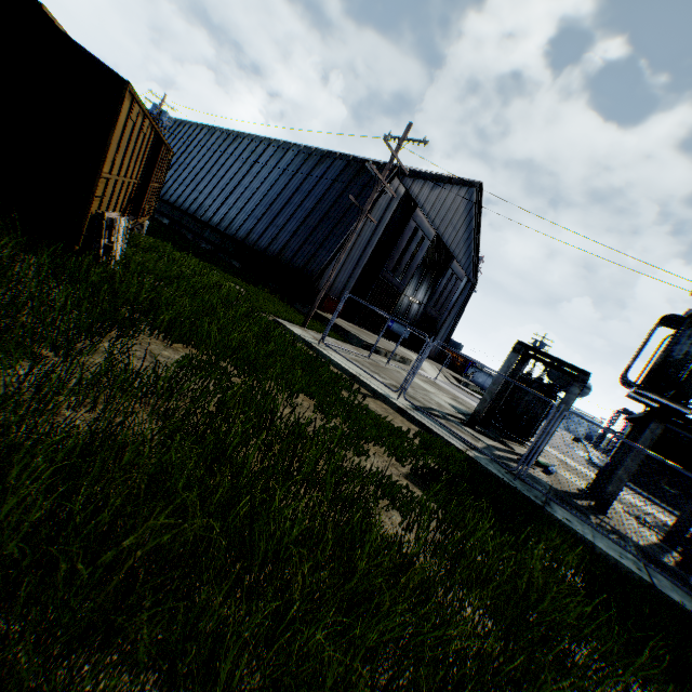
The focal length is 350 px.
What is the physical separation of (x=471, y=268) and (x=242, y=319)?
36.1m

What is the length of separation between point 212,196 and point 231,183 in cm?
226

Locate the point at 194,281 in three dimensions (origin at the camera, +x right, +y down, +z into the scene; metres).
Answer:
(-4.63, -1.96, 10.55)

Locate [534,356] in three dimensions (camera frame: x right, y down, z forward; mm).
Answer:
(7720, 420, 14156)

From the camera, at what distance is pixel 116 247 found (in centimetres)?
765

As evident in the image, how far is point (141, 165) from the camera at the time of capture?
32.9 ft

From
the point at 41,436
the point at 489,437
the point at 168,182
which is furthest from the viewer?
the point at 168,182

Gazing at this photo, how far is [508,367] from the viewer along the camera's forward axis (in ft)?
41.1

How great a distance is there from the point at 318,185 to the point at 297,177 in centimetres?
261

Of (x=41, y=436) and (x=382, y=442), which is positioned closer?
(x=41, y=436)

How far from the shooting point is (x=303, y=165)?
27.7 m

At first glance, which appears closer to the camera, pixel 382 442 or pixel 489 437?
pixel 382 442

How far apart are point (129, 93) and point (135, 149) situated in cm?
228

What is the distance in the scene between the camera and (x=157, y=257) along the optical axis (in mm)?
11055

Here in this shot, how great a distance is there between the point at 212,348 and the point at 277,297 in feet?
49.2

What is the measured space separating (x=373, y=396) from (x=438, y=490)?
16.7ft

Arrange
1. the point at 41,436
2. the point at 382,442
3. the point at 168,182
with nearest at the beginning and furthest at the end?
the point at 41,436
the point at 382,442
the point at 168,182

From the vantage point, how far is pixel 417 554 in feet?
10.6

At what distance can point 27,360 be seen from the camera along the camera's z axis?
3.50 metres

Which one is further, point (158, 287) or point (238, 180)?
point (238, 180)

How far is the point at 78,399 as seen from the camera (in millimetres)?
3340

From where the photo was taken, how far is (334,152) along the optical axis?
26.6 m

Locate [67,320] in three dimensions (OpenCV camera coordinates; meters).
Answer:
(-3.46, -0.32, 4.30)
